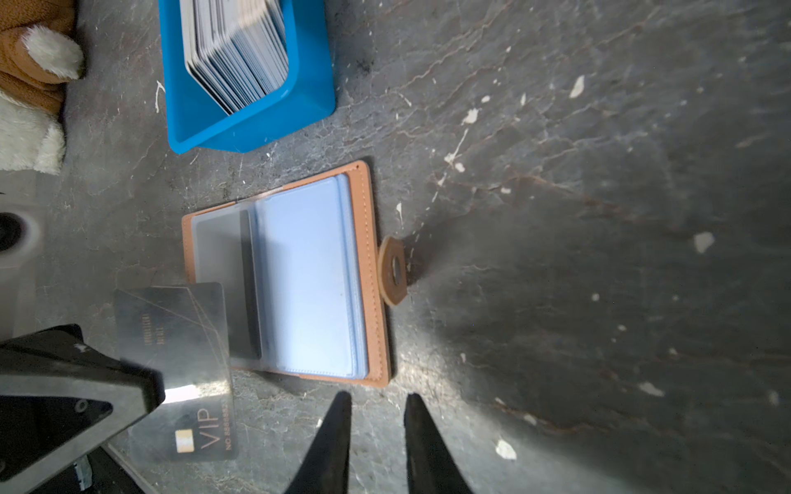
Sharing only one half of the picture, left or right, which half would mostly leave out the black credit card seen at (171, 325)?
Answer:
right
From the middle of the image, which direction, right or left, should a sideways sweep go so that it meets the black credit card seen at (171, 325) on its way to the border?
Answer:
left
